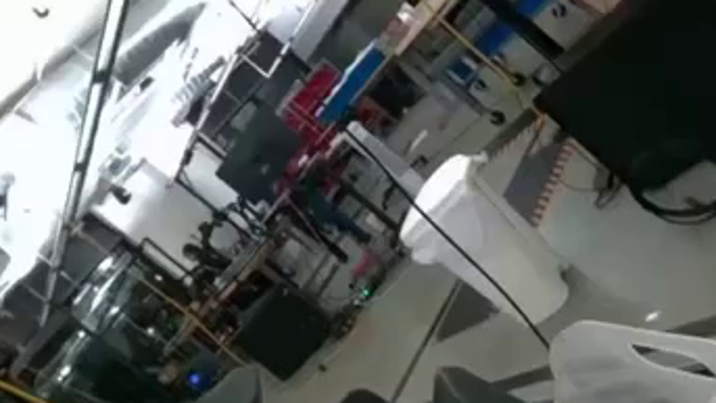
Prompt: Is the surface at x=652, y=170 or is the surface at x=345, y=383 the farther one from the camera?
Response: the surface at x=345, y=383

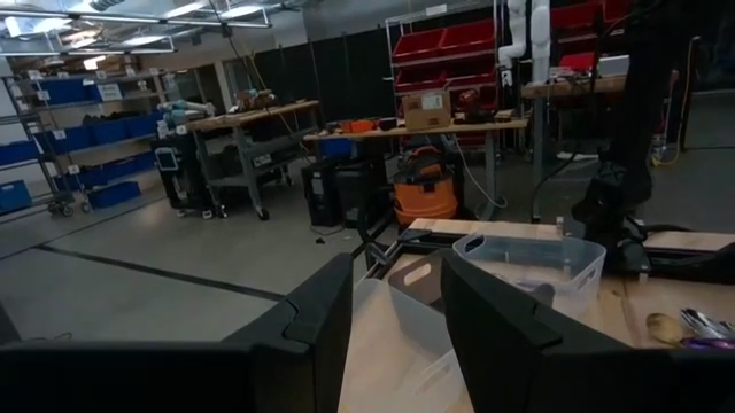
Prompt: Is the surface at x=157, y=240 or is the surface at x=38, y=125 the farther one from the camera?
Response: the surface at x=38, y=125

